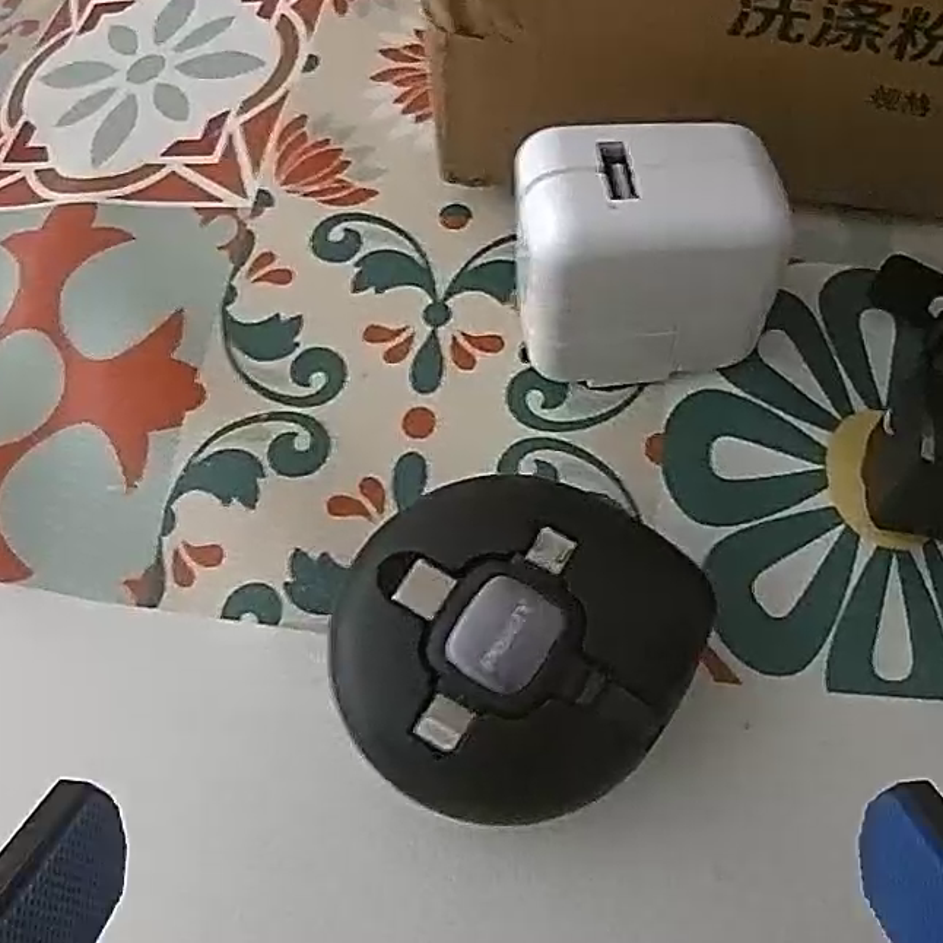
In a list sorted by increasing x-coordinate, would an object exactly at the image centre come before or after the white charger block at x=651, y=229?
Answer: before
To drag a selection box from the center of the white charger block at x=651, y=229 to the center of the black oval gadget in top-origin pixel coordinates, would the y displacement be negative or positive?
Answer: positive
